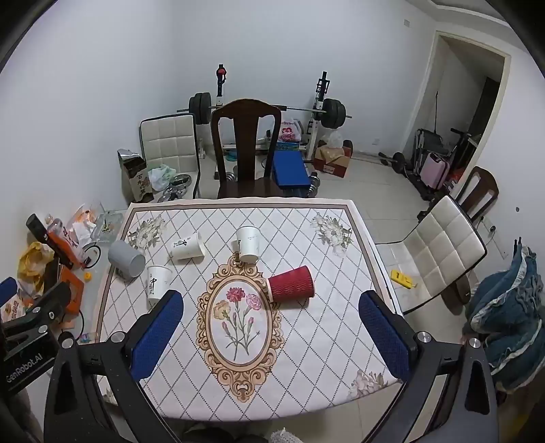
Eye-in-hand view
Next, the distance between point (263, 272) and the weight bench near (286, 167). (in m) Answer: 1.41
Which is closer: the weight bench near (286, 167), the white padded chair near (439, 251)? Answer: white padded chair
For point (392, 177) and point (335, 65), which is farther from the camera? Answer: point (392, 177)
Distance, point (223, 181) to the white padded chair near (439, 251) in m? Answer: 1.39
